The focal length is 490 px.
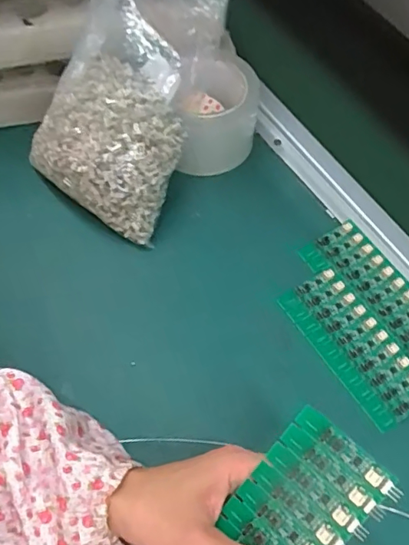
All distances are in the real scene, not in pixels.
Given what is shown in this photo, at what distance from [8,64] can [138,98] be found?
0.14 metres

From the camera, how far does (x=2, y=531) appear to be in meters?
0.29

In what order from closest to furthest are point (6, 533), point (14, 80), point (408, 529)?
1. point (6, 533)
2. point (408, 529)
3. point (14, 80)

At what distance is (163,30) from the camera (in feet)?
1.27

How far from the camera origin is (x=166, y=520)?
26.1 cm

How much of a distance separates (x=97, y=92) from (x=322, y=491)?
1.154ft

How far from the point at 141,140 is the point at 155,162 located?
2.0 cm

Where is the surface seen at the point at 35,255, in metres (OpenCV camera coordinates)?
(-0.152, -0.013, 0.464)

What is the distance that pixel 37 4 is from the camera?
0.45 metres

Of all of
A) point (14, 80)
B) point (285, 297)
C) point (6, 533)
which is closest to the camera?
point (6, 533)

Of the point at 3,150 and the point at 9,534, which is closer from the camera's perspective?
the point at 9,534

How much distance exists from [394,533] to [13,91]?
0.50 metres

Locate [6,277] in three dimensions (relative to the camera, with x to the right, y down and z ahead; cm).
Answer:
(-17.5, 0.7, 45.4)

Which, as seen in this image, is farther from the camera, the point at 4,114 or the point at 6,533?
the point at 4,114

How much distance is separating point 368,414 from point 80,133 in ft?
1.04

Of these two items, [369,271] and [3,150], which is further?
[3,150]

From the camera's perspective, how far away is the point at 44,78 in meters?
0.49

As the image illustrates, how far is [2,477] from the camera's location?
27.7 cm

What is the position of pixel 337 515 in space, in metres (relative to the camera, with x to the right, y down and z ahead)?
(0.072, 0.132, 0.251)

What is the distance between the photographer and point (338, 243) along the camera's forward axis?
17.67 inches

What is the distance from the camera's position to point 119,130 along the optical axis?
0.42 meters

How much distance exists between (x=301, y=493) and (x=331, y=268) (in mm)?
223

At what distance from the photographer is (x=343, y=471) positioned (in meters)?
0.26
